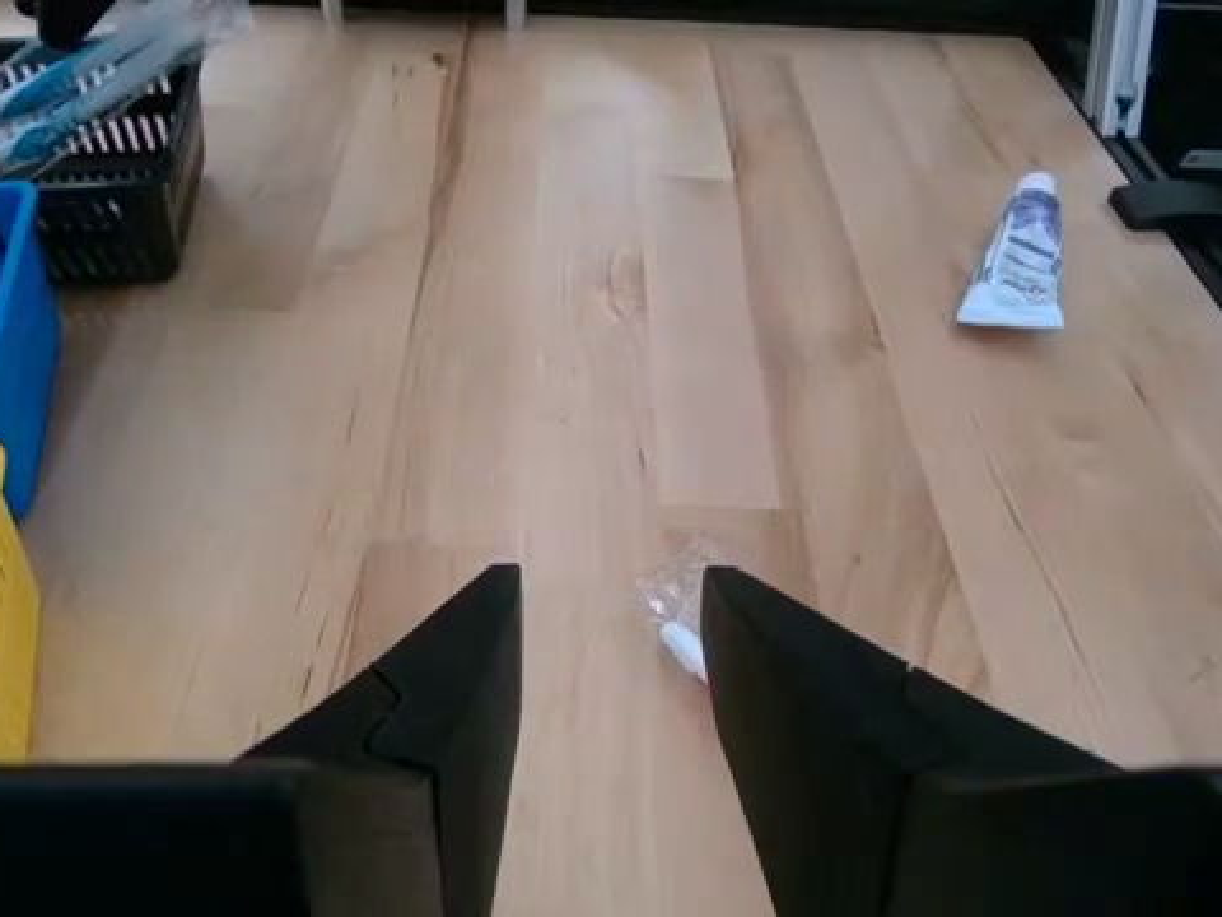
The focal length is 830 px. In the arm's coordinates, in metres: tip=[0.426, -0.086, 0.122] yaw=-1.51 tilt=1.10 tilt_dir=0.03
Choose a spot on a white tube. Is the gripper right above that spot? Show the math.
White tube: at (1019, 250)
Going straight down, the gripper lands at: (562, 889)
Offset right in the image: about 0.192 m
Offset up in the image: about 0.234 m
Image right, in the arm's axes = (cos(yaw), sin(yaw)) = (cos(-1.51), sin(-1.51)) = (0.061, -0.998)
Image up, in the arm's axes = (-sin(yaw), cos(yaw)) = (0.998, 0.061)
Move = offset right * image right + offset up * image up = 0.192 * (0.061, -0.998) + 0.234 * (0.998, 0.061) = (0.245, -0.177) m
Target = tip + move = (0.426, -0.086) + (0.245, -0.177) = (0.671, -0.263) m
Distance to move = sqrt(0.245^2 + (-0.177)^2) = 0.302 m
Lined up (within 0.02 m)? 0.302 >= 0.02, so no
